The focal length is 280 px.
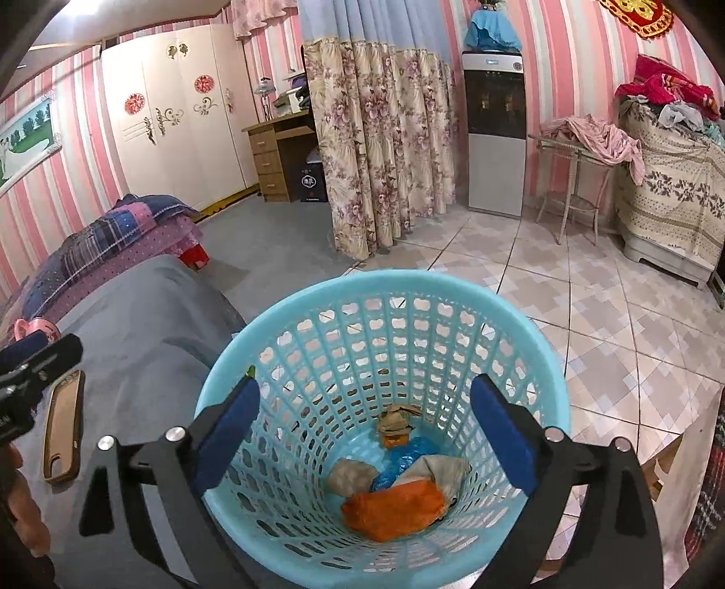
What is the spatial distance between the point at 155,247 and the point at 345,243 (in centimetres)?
89.2

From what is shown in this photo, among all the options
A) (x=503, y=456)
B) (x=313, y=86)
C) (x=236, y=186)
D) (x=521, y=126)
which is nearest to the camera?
(x=503, y=456)

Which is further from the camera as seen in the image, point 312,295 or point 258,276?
point 258,276

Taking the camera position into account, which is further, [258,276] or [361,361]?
[258,276]

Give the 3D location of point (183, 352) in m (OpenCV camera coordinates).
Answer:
(-0.181, 0.055, 0.235)

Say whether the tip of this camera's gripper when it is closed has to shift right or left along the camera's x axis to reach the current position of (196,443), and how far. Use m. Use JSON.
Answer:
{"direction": "left", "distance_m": 0.053}

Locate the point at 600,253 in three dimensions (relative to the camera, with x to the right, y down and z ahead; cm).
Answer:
(129.4, -24.5, 110.2)

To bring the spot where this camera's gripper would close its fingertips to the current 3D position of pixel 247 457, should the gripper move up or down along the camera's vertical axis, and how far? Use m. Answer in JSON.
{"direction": "down", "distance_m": 0.092}

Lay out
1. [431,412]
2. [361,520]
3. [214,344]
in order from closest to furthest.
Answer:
1. [361,520]
2. [214,344]
3. [431,412]

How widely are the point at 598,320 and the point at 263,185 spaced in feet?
8.508

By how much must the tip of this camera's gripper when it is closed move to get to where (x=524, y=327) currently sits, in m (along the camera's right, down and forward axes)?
(0.117, -0.015, 0.050)

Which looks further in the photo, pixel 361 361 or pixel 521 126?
pixel 521 126

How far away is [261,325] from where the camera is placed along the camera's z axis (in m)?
0.229

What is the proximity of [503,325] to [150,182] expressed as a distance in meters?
2.819

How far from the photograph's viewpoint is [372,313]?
278mm

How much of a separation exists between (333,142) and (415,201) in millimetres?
612

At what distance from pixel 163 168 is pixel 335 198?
2100 millimetres

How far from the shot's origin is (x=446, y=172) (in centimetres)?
135.8

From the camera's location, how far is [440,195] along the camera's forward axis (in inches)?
55.25

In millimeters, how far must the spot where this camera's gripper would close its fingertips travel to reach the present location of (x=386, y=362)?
189

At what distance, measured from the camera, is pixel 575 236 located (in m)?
1.252

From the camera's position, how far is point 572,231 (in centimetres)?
130.6

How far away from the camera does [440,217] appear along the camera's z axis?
1.563 metres

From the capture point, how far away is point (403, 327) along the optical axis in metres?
0.285

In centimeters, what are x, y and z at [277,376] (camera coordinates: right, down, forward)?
(-8.1, 7.4, 24.7)

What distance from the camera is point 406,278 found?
256 millimetres

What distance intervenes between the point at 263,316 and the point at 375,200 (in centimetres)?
98.6
